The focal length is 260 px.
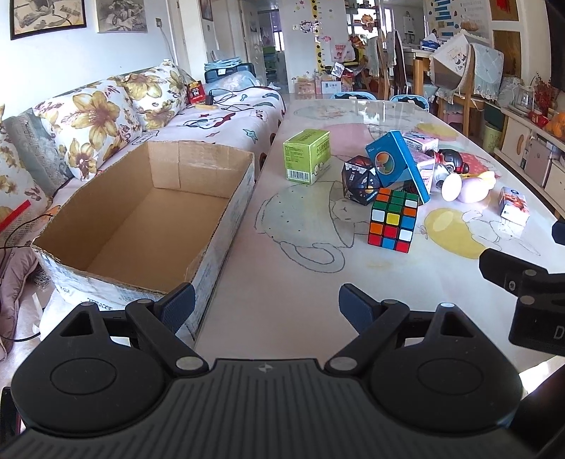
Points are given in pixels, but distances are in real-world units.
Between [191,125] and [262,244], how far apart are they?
1.088m

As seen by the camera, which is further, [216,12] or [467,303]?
[216,12]

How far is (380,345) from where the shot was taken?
66 millimetres

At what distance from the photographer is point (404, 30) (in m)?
3.742

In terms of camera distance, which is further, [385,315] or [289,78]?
[289,78]

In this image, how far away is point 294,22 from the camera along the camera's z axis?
3.128 metres

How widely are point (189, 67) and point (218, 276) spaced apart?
2991mm

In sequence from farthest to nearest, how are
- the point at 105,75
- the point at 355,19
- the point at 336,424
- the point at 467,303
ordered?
the point at 355,19, the point at 105,75, the point at 467,303, the point at 336,424

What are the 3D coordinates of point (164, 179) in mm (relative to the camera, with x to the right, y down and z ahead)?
(-189, -80, 446)

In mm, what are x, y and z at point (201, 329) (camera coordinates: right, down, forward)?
(-58, 90, 206)

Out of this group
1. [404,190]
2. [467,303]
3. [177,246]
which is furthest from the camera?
[177,246]

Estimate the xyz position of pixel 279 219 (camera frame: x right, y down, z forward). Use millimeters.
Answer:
(13, -5, 330)

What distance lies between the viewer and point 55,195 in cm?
68.7

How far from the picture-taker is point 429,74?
1.590 meters

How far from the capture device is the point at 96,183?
304 mm

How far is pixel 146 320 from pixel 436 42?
2.362 m

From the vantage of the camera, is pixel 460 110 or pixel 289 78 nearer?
pixel 460 110

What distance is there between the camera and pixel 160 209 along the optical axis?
0.402 metres

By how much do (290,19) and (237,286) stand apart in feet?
14.103

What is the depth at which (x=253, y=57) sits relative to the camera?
378.2 centimetres

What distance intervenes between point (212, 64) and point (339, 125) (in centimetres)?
160.2

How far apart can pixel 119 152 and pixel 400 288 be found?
3.626ft

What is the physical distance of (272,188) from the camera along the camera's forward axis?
15.92 inches
